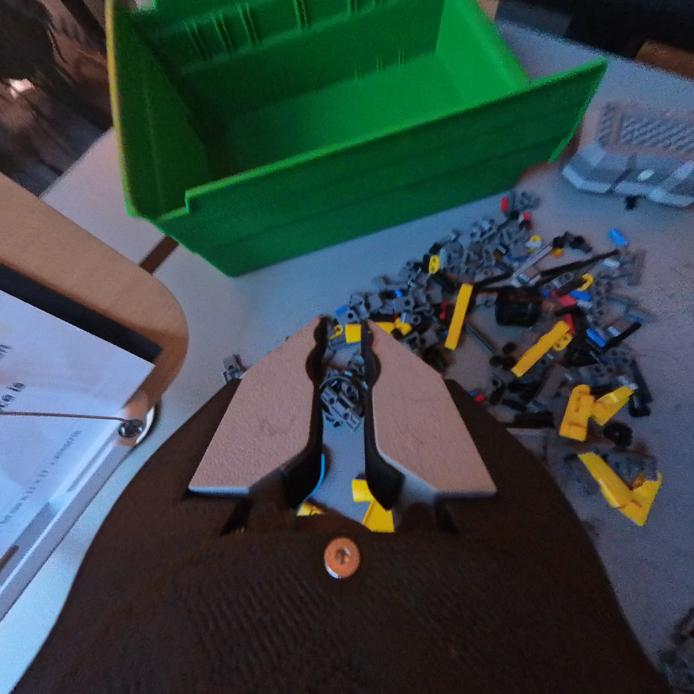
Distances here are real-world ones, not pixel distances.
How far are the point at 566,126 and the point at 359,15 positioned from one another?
21.4 cm

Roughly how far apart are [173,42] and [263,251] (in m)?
0.198

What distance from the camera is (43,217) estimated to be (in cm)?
13.3

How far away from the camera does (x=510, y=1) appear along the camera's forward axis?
1.082 ft

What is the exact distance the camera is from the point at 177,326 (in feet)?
0.608

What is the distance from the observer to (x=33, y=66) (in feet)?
3.761

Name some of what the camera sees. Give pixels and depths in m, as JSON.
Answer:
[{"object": "grey table", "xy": [259, 302], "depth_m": 0.260}, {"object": "green bin", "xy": [336, 149], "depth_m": 0.166}, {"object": "printed sheet", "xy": [48, 422], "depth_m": 0.149}]

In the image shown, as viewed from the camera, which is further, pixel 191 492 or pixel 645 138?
pixel 645 138

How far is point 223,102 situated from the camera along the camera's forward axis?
0.303m

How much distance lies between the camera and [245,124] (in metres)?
0.316

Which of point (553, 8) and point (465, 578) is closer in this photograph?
point (465, 578)

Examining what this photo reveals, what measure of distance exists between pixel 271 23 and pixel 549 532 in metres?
0.392

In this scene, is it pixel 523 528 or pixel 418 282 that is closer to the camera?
pixel 523 528

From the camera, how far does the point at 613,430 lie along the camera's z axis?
0.668 ft

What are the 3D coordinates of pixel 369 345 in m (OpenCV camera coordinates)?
(0.008, -0.001, 0.112)

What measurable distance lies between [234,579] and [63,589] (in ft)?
0.948

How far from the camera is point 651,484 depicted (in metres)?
0.190

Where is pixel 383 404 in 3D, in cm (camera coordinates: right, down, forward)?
(1.0, 1.6, 8.5)
